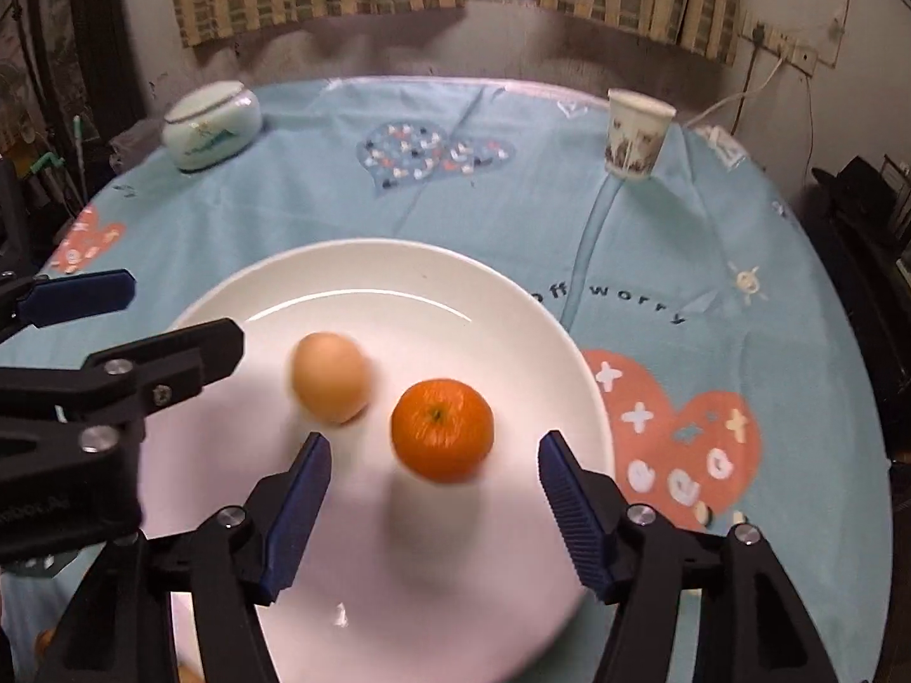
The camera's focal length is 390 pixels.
How wide is the orange where the fingers would close on it? Roughly is fine.
0.05 m
Give an estimate of the distance between the pear at pixel (330, 376) and the plate at pixel (379, 655). Roughly is fine.
0.13 m
Of the pear and the orange, which sits deeper in the scene?
The pear
What's the z-distance of the plate from the camera? Roughly is fine.
0.13 m
